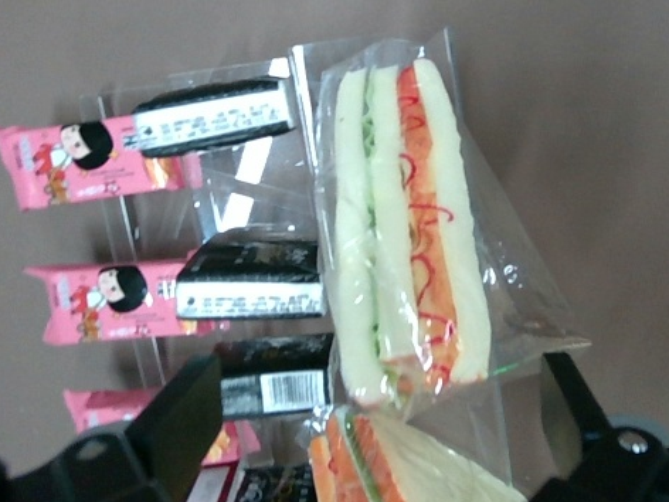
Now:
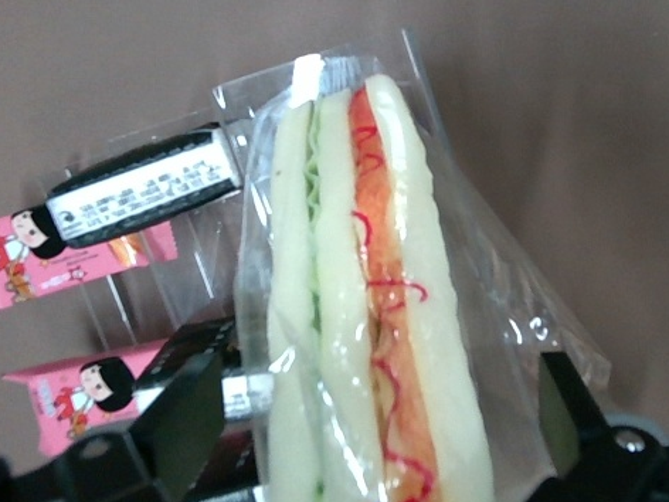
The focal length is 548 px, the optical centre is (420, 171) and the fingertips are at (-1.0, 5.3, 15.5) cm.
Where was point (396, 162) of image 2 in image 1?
[435, 124]
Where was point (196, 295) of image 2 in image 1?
[205, 225]
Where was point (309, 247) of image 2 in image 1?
[366, 175]
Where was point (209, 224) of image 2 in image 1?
[222, 167]
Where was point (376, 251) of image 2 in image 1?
[417, 184]
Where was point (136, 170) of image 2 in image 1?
[211, 102]
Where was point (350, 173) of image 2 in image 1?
[399, 127]
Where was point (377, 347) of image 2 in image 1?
[415, 247]
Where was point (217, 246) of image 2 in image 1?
[227, 186]
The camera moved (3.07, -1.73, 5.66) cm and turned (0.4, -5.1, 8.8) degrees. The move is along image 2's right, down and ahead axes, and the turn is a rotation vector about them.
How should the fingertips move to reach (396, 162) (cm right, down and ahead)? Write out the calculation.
Same point in image 1: (435, 124)
Lens distortion: small
Corrected for the turn = (435, 124) rotated by (-0.4, 5.1, -8.8) degrees = (477, 122)
Shift in x = 477 - 396 = 81 px
Pixels from centre = 477 - 420 = 57 px
Depth = (focal length · move right - pixels from centre · move ahead) / shift = (548 · 3.07 - 57 · 5.66) / 81 = (1682.36 - 322.62) / 81 = 1359.74 / 81 = 16.8 cm
Right of the camera = (x - centre x) · depth / focal length = (396 - 420) · 16.8 / 548 = -0.7 cm
Down from the camera = (y - centre y) · depth / focal length = (162 - 171) · 16.8 / 548 = -0.3 cm
Offset = (right, down, depth) - fingertips = (-0.7, -0.3, 16.8) - (-1.0, 5.3, 15.5) = (0.3, -5.6, 1.3) cm
Between the fingers? no
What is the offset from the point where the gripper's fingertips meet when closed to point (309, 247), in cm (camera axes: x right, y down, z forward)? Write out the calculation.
Same point in image 1: (366, 175)
Lens distortion: small
Corrected for the turn = (366, 175) rotated by (-0.4, 5.1, -8.8) degrees = (416, 183)
Shift in x = 416 - 309 = 107 px
Pixels from centre = 416 - 420 = -4 px
Depth = (focal length · move right - pixels from centre · move ahead) / shift = (548 · 3.07 - (-4) · 5.66) / 107 = (1682.36 - (-22.64)) / 107 = 1705 / 107 = 15.9 cm
Right of the camera = (x - centre x) · depth / focal length = (309 - 420) · 15.9 / 548 = -3.2 cm
Down from the camera = (y - centre y) · depth / focal length = (247 - 171) · 15.9 / 548 = 2.2 cm
Offset = (right, down, depth) - fingertips = (-3.2, 2.2, 15.9) - (-1.0, 5.3, 15.5) = (-2.2, -3.1, 0.4) cm
Between the fingers? no
